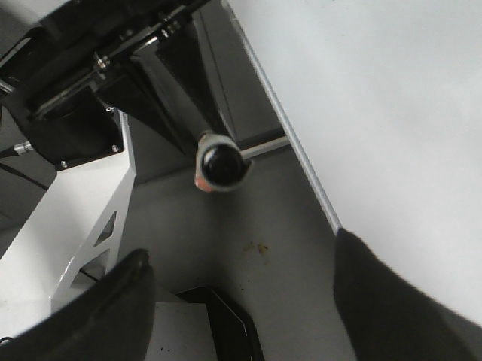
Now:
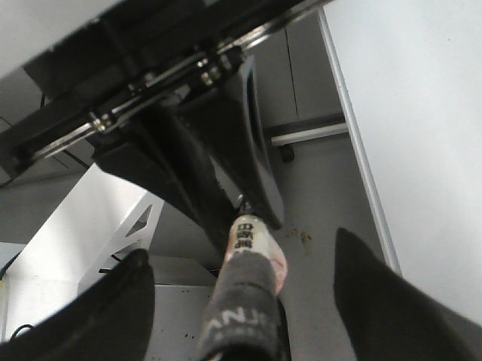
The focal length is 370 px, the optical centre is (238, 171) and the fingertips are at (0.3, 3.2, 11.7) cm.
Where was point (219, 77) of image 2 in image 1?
[179, 27]
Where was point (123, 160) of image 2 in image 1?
[122, 91]
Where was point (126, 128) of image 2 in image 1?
[118, 67]
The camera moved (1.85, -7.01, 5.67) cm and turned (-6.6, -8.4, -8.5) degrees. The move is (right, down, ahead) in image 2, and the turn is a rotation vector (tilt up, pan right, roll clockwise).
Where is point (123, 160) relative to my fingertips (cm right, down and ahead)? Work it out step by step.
In image 1: (122, 91)
Lens distortion: small
Without the rotation = (122, 91) rotated by (6.6, 8.4, 8.5) degrees = (192, 36)
Shift in y = 36 - 160 = -124 px
Pixels from centre = 36 - 171 = -135 px
Depth = (focal length × move down - pixels from centre × move ahead) / shift = (370 × (-7.01) - (-135) × 5.67) / (-124) = (-2593.7 - (-765.45)) / (-124) = -1828.25 / (-124) = 14.7 cm
Right of the camera = (x - centre x) × depth / focal length = (123 - 238) × 14.7 / 370 = -4.6 cm
Down from the camera = (y - centre y) × depth / focal length = (160 - 171) × 14.7 / 370 = -0.4 cm
Offset = (right, down, depth) - fingertips = (-4.6, -0.4, 14.7) - (0.3, 3.2, 11.7) = (-4.9, -3.6, 3.0) cm
Between the fingers? no
